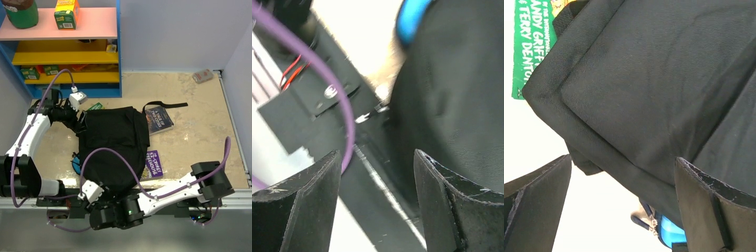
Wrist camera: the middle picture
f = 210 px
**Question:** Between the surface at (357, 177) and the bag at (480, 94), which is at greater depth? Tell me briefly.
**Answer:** Probably the surface at (357, 177).

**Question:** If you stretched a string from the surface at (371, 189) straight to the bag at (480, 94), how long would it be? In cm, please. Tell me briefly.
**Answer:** Close to 15.3 cm.

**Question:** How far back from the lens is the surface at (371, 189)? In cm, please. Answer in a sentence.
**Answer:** That's 24.0 cm.

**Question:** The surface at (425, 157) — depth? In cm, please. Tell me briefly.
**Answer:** Roughly 12.4 cm from the viewpoint.

